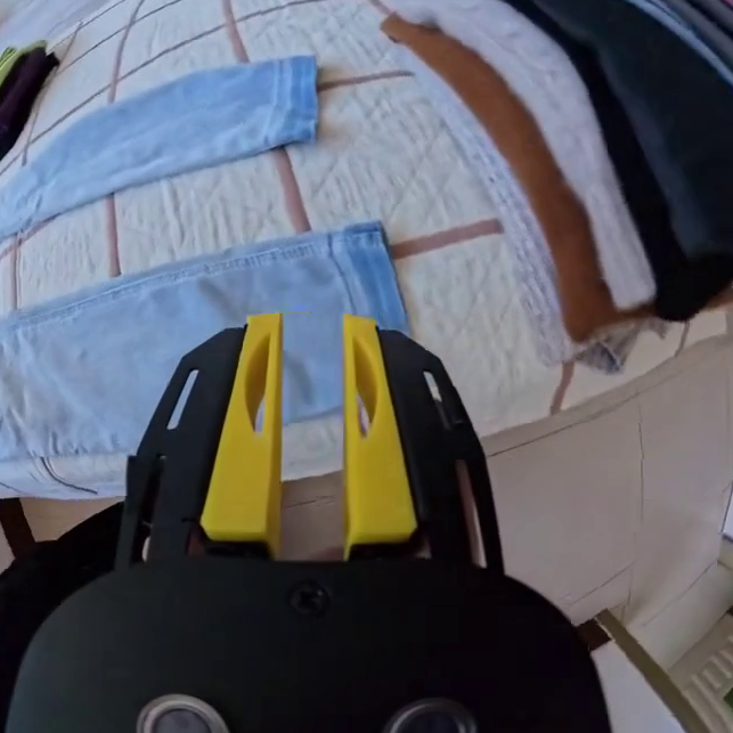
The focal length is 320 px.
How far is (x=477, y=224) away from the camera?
0.815 ft

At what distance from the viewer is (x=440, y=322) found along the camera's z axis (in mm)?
250

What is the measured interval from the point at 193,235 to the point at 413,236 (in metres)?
0.194

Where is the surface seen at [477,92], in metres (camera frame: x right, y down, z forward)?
(0.090, -0.197, 0.179)

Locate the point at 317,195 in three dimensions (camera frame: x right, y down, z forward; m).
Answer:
(-0.038, -0.146, 0.247)

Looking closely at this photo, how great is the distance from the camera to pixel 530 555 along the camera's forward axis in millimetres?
958

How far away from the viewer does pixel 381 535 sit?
0.062m

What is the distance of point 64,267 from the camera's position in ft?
0.792

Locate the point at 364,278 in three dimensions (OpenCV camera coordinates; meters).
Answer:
(-0.001, -0.066, 0.238)

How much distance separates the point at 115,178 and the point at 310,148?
223 mm

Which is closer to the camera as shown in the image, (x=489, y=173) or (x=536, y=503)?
(x=489, y=173)

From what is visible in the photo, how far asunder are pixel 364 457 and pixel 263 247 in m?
0.224

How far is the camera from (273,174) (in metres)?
0.248

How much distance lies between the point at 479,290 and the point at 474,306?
0.014 m

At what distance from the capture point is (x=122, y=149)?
0.794 feet

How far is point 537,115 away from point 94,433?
0.458 m

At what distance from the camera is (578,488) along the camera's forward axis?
95.9cm

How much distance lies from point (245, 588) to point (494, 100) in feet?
0.907

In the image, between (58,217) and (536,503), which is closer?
(58,217)

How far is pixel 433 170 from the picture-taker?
9.89 inches

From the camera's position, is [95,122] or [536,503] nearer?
[95,122]
